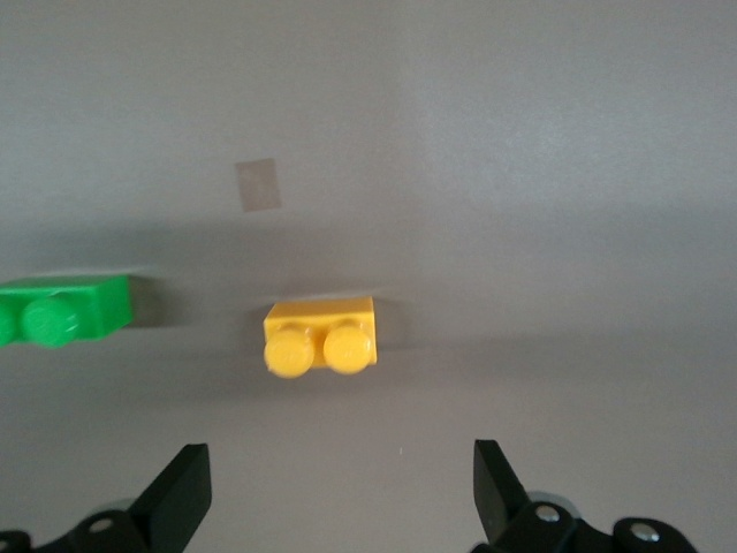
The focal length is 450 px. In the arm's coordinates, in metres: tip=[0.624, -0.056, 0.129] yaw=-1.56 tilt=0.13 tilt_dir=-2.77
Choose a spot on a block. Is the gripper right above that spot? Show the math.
Block: pixel (326, 333)
Going straight down, the gripper lands at: (346, 367)
Offset right in the picture ≈ -0.011 m
Offset up in the picture ≈ 0.015 m
Picture right, in the arm's axes = (cos(yaw), sin(yaw)) = (cos(-1.56), sin(-1.56)) = (0.011, -1.000)
Picture up, in the arm's axes = (-sin(yaw), cos(yaw)) = (1.000, 0.011)
Move = offset right × picture right + offset up × picture up = -0.011 × (0.011, -1.000) + 0.015 × (1.000, 0.011) = (0.015, 0.011) m
New position = tip + move = (0.624, -0.056) + (0.015, 0.011) = (0.639, -0.045) m
Length of the move = √(0.015² + 0.011²) = 0.019 m
Lined up (within 0.02 m)? 0.019 < 0.02, so yes
